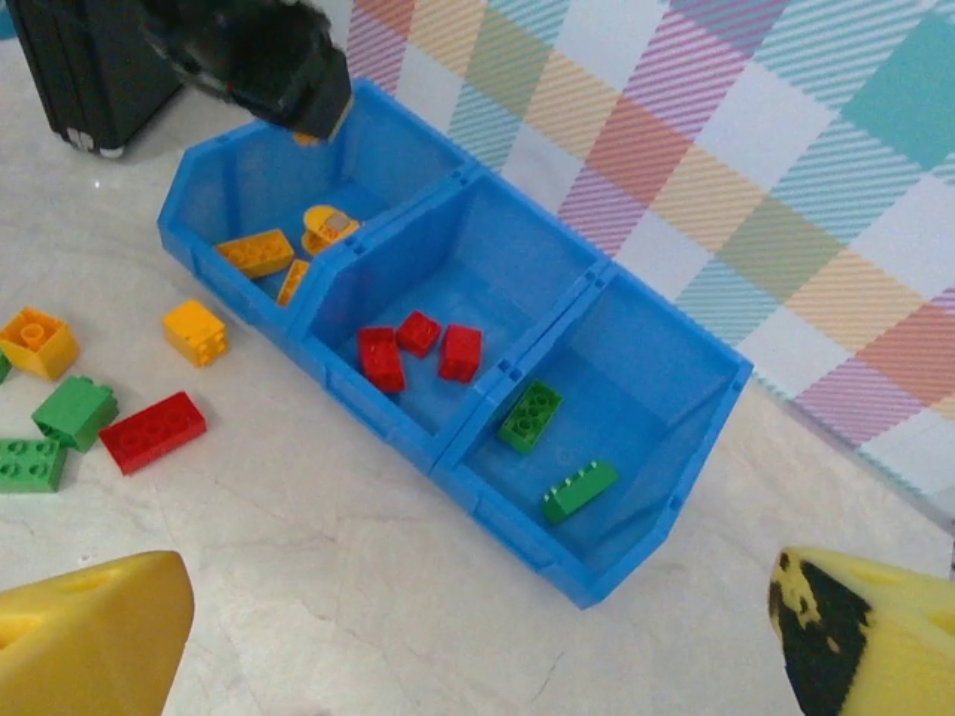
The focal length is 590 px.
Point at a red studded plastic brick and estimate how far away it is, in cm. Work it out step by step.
Location: (160, 428)
Endpoints: (142, 411), (166, 454)
Span in the image = √((166 − 142)² + (454 − 411)²) = 49 px
Physical span ≈ 3.6 cm
Depth = focal length × physical span ÷ span in the image = 590 × 3.6 ÷ 49 = 43.3 cm
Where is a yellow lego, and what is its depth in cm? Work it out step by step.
Location: (38, 343)
Endpoints: (27, 370), (50, 317)
Span in the image = √((50 − 27)² + (370 − 317)²) = 58 px
Physical span ≈ 4.3 cm
Depth = focal length × physical span ÷ span in the image = 590 × 4.3 ÷ 58 = 43.7 cm
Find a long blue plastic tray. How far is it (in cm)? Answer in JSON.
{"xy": [452, 245], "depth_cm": 60.0}
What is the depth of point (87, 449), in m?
0.418
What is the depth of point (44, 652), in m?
0.064
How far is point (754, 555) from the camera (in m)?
0.530
